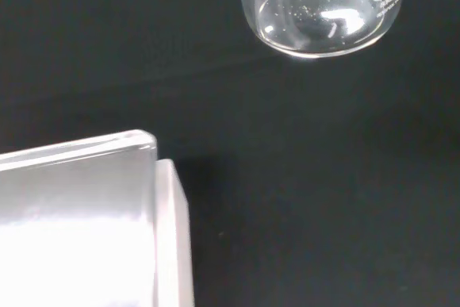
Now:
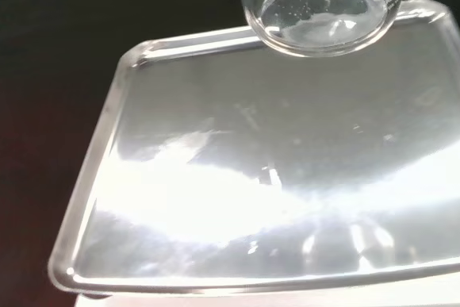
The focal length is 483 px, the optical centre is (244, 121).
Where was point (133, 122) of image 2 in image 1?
out of view
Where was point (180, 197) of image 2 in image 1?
out of view
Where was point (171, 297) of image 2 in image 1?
out of view
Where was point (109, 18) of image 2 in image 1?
out of view
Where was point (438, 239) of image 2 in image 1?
out of view
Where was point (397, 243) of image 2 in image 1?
out of view
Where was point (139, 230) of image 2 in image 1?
out of view
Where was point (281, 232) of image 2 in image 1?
out of view
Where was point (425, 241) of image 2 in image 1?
out of view
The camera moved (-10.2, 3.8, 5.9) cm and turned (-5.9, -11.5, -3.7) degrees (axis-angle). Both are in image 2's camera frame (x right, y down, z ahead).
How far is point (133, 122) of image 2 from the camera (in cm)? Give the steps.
Same point in image 1: out of view, so can't triangulate
Depth ≈ 25.8 cm
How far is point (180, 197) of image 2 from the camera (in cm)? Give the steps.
Same point in image 1: out of view, so can't triangulate
Depth ≈ 21.5 cm
